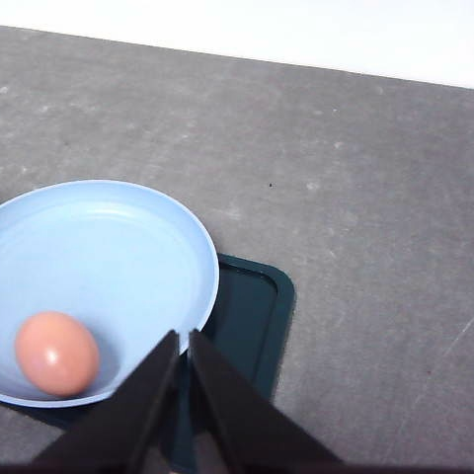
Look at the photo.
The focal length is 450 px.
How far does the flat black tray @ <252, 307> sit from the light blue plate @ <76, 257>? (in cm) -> 14.3 cm.
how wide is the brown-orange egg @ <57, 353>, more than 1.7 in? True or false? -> True.
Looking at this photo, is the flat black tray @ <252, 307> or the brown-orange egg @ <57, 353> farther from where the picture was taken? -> The flat black tray.
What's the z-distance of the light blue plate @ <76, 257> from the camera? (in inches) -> 14.0 in.
